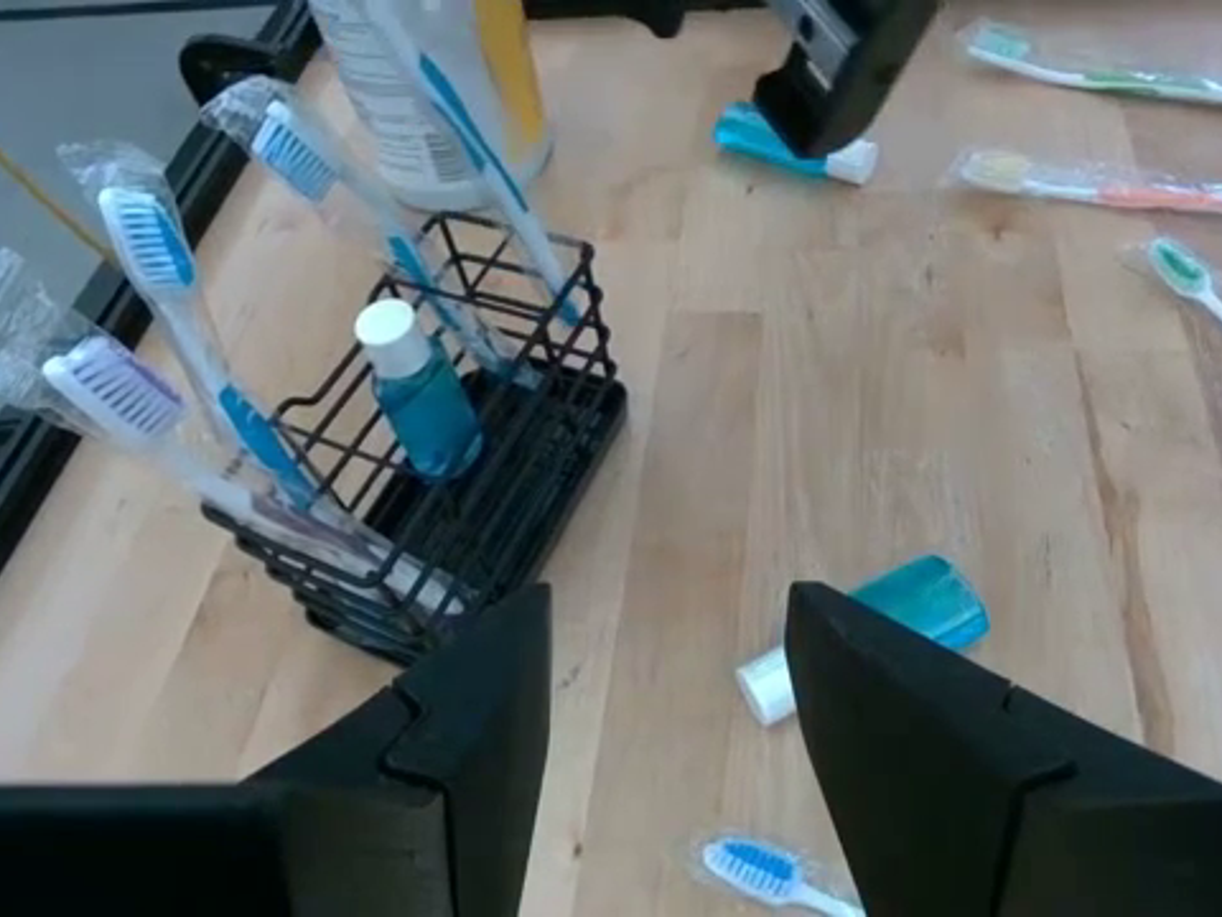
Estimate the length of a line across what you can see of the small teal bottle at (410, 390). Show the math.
True span ~ 3.2 cm
Edge pixels: (380, 406), (453, 370)
Span in pixels = sqrt((453 - 380)**2 + (406 - 370)**2) = 81 px
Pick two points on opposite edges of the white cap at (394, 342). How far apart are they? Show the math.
True span ~ 2.9 cm
Edge pixels: (375, 303), (411, 376)
Span in pixels = sqrt((411 - 375)**2 + (376 - 303)**2) = 81 px
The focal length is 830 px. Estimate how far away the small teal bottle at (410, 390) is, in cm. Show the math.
Depth = focal length * true span / span in pixels = 830 * 3.2 / 81 = 32.8 cm
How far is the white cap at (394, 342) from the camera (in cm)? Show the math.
Depth = focal length * true span / span in pixels = 830 * 2.9 / 81 = 29.7 cm
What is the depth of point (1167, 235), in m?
0.396
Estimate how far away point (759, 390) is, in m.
0.381
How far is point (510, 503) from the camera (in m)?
0.348
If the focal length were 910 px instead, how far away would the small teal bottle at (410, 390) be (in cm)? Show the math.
Depth = focal length * true span / span in pixels = 910 * 3.2 / 81 = 36.0 cm
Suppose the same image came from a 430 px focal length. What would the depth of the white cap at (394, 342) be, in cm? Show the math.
Depth = focal length * true span / span in pixels = 430 * 2.9 / 81 = 15.4 cm
